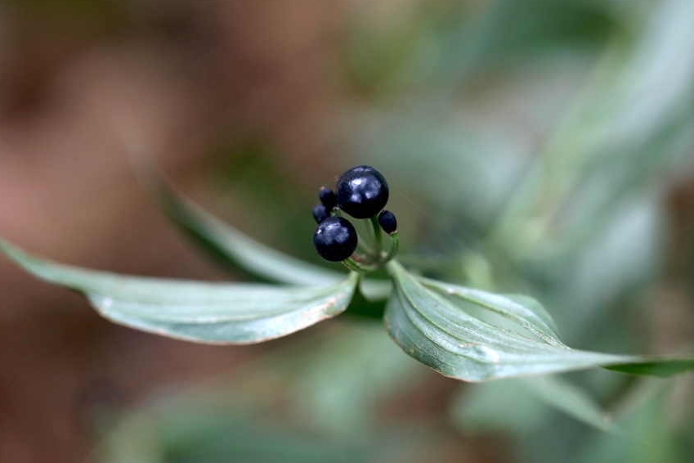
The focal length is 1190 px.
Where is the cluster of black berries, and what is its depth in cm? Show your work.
Position in the image: (355, 204)
Endpoints: (320, 254), (378, 173)
Apparent size = √((378 - 320)² + (254 - 173)²) = 100 px
Physical size ≈ 1.4 cm
Depth = focal length × physical size / apparent size = 1190 × 1.4 / 100 = 16.7 cm
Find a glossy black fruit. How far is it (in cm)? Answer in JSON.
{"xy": [362, 191], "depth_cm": 16.0}
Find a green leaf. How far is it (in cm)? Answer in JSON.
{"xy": [191, 298], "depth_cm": 17.8}
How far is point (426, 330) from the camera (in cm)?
16.0
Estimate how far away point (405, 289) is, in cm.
16.7
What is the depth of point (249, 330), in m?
0.168
